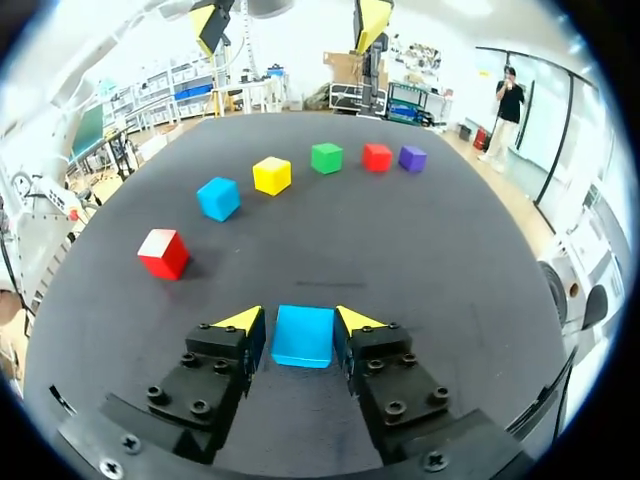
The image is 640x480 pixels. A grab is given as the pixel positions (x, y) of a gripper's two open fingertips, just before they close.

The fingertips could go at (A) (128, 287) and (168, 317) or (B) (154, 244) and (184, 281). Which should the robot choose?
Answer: B

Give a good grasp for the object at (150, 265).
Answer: [[134, 271], [207, 249]]

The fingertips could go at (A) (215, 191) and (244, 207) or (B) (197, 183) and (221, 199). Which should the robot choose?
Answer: A

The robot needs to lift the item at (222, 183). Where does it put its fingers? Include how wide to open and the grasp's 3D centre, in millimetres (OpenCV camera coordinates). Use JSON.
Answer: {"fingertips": [[195, 200], [237, 222]], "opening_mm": 70, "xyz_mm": [-93, -22, 201]}

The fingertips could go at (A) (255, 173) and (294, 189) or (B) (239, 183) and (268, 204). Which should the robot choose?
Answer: A

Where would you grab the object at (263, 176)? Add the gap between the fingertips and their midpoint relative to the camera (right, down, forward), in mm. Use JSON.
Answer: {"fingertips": [[250, 176], [281, 196]], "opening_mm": 60, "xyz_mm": [-46, -52, 230]}

